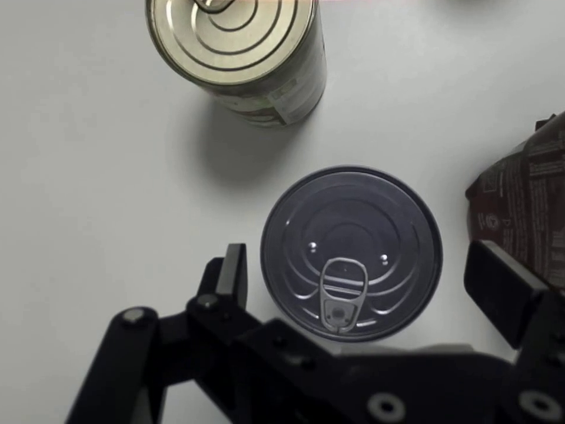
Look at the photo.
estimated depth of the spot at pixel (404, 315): 16.5 centimeters
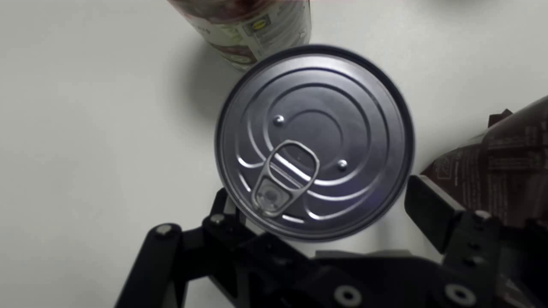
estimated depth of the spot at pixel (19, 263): 25.5 centimeters
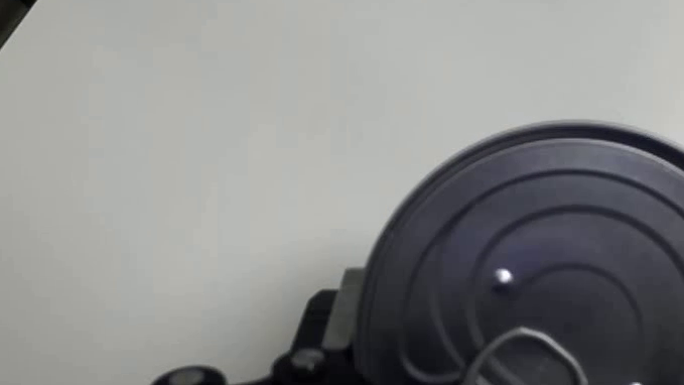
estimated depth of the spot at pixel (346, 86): 39.4 centimeters
